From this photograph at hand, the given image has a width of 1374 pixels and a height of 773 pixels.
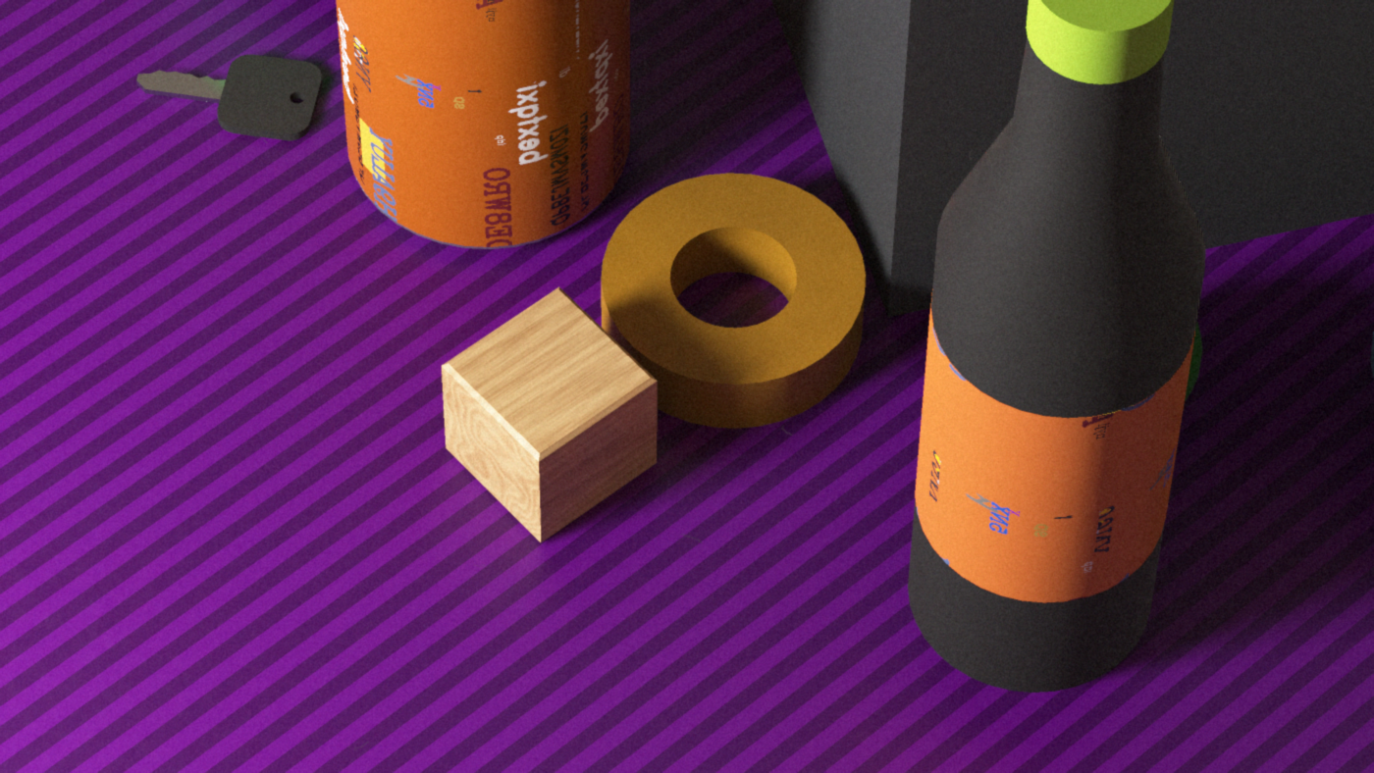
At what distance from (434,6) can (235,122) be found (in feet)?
0.390

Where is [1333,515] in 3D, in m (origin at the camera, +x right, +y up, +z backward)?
(0.161, -0.032, -1.198)

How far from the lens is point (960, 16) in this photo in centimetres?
114.1

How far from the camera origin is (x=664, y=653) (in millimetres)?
1172

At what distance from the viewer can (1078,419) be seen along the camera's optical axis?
107.4 centimetres

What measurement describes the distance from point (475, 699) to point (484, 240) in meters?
0.134

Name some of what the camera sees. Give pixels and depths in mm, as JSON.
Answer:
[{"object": "bottle", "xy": [1057, 363], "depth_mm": 1057}, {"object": "cube", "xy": [550, 414], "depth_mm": 1168}]

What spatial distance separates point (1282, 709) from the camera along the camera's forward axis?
3.821 ft

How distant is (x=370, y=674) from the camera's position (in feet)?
3.833

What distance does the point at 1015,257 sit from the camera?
3.431ft

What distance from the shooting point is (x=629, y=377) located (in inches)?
46.25

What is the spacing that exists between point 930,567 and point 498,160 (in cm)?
15.7

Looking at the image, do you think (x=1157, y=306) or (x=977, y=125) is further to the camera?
(x=977, y=125)

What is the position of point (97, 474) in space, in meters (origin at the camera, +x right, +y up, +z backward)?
(-0.147, -0.022, -1.202)

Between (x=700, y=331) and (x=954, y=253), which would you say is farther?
(x=700, y=331)

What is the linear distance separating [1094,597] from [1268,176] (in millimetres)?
147

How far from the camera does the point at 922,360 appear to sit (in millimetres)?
1225

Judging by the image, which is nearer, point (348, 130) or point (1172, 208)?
point (1172, 208)
